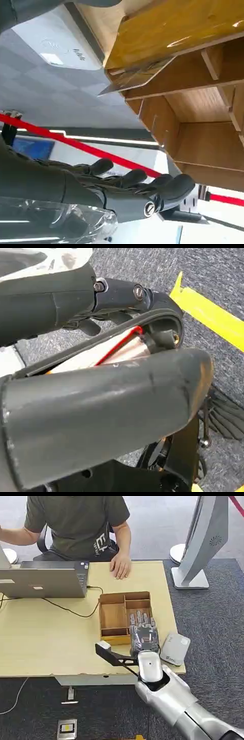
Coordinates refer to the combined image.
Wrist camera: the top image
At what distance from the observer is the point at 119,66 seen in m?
0.195

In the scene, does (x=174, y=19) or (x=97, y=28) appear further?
(x=97, y=28)

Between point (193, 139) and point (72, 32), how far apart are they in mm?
180

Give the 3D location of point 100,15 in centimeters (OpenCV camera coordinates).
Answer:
(-2.2, -11.4, 23.7)

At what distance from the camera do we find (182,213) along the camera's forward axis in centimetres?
117.9

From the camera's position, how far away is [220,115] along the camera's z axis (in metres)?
0.234

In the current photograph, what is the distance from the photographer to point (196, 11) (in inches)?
5.68

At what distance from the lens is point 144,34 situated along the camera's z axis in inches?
7.18

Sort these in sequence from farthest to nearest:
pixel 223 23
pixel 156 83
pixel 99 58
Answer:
pixel 99 58
pixel 156 83
pixel 223 23

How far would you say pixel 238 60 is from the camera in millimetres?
143

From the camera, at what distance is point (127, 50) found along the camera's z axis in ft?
0.634

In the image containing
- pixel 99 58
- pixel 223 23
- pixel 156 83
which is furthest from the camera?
pixel 99 58

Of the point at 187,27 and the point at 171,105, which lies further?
the point at 171,105

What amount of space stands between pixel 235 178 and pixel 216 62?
0.144 m

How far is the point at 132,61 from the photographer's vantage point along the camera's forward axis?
18.3 centimetres

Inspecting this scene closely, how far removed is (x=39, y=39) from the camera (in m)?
0.259

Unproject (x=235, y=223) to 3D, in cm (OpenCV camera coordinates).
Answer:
(165.2, 149.1, 307.6)

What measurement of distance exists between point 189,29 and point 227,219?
3.708 m

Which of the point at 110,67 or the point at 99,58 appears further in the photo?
the point at 99,58

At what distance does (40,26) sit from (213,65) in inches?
7.21

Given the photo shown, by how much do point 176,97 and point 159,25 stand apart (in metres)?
0.099

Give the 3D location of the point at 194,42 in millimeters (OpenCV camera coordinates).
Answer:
(46, -50, 136)

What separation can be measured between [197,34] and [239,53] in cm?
3.5
